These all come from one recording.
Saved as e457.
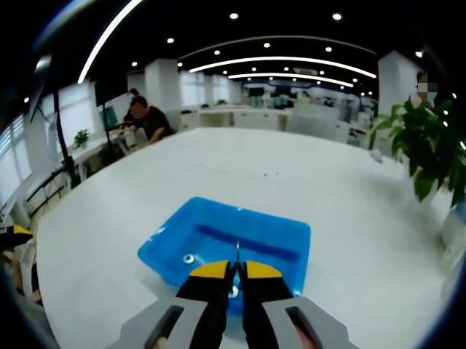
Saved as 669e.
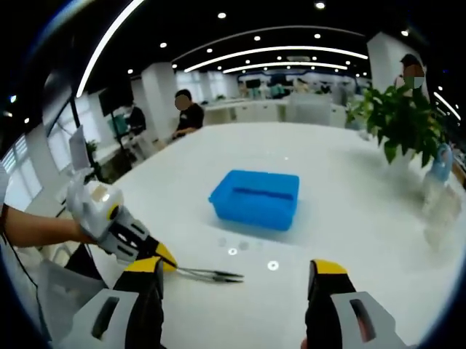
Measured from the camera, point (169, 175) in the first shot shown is 42 cm away.
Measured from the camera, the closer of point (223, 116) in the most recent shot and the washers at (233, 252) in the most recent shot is the washers at (233, 252) in the most recent shot.
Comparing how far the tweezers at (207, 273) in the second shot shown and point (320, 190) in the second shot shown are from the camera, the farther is point (320, 190) in the second shot shown.
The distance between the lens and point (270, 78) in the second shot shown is 420 cm.
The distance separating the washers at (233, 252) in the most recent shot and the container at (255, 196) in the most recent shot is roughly 16 cm.
